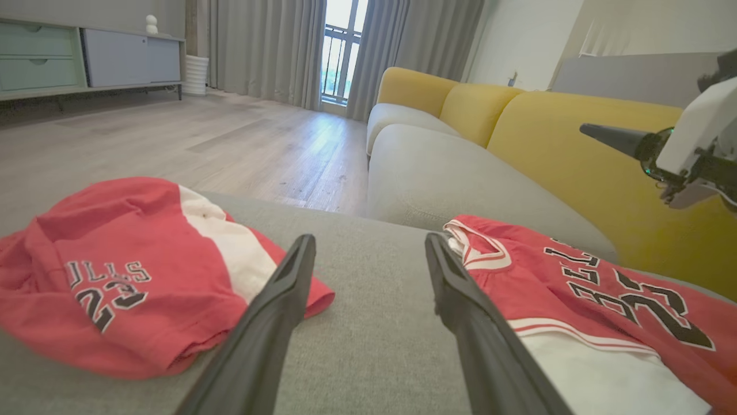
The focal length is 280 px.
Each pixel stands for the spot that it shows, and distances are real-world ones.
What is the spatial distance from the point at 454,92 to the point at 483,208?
6.842 feet

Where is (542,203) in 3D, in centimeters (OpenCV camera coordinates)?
(46.0, -4.4, 73.7)

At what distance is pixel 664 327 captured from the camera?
0.888 ft

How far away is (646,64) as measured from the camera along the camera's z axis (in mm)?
1033

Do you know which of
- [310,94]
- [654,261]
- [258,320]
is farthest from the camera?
[310,94]

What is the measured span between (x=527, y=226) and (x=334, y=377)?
56.6cm

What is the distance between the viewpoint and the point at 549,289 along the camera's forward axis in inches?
11.61

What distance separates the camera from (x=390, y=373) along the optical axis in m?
0.191

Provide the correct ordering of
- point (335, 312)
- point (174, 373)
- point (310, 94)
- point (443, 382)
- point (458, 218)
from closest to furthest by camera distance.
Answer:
point (174, 373) < point (443, 382) < point (335, 312) < point (458, 218) < point (310, 94)

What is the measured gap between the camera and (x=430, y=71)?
3260mm

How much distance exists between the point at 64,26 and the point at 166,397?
2170 millimetres

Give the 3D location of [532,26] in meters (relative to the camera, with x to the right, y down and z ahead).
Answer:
(1.136, -1.338, 1.890)

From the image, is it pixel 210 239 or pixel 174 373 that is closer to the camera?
pixel 174 373

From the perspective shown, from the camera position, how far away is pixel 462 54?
3.193 m

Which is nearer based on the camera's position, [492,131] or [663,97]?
[663,97]

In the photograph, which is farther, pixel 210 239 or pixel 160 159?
pixel 160 159

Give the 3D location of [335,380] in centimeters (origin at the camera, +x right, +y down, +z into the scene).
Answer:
(-2.1, 10.3, 17.9)

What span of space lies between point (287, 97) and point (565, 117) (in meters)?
3.162

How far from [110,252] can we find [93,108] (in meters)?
2.366

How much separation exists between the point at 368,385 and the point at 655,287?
0.371 meters

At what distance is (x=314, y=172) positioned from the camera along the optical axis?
1.570m

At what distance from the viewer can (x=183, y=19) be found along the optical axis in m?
2.521

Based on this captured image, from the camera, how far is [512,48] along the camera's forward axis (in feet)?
7.026
